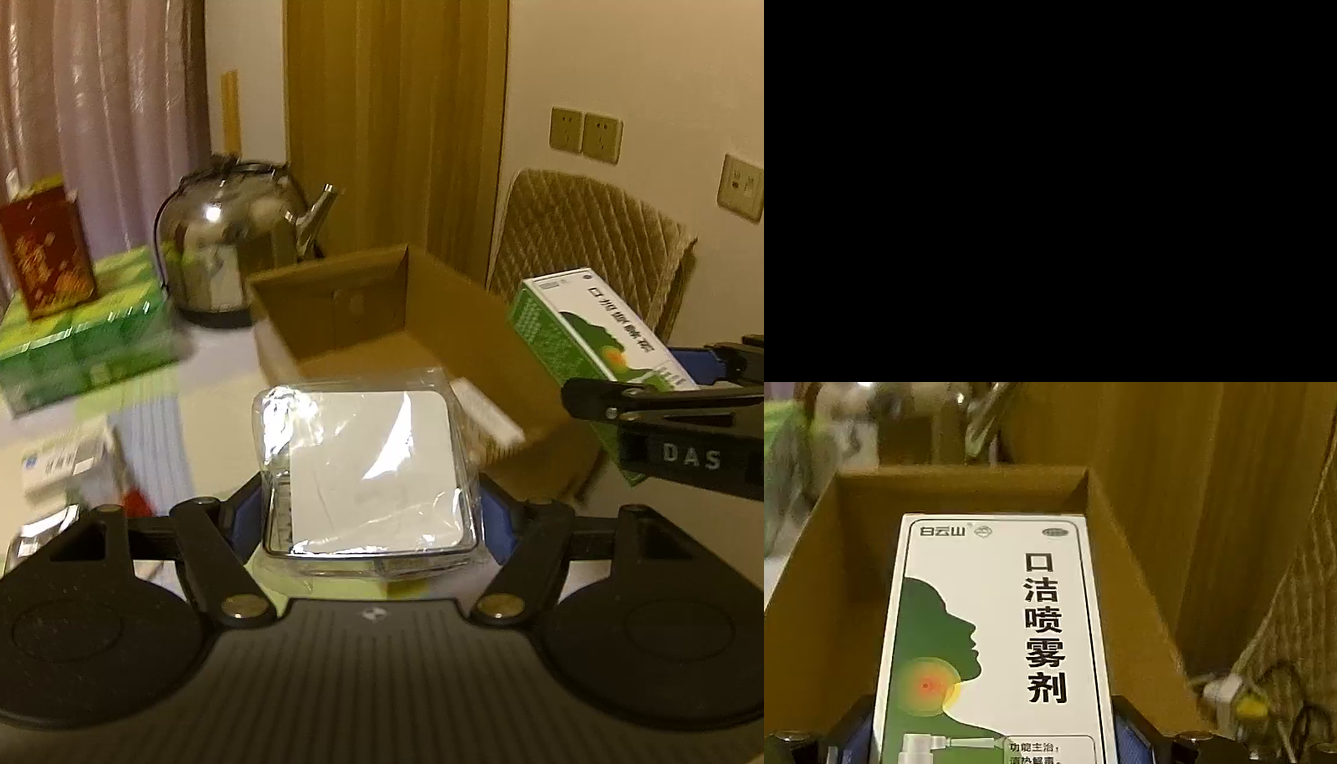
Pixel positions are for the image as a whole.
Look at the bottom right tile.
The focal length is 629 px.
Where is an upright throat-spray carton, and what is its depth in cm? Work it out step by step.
Location: (995, 692)
Edges: (875, 705), (1110, 703)
Span in the image = sqrt((1110 - 875)**2 + (705 - 703)**2) = 235 px
Physical span ~ 4.9 cm
Distance from the camera = focal length * physical span / span in the image = 629 * 4.9 / 235 = 13.1 cm
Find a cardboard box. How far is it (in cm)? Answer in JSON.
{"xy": [794, 650], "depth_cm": 36.4}
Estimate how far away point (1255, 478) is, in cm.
85.3
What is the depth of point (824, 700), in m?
0.42
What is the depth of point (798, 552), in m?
0.39
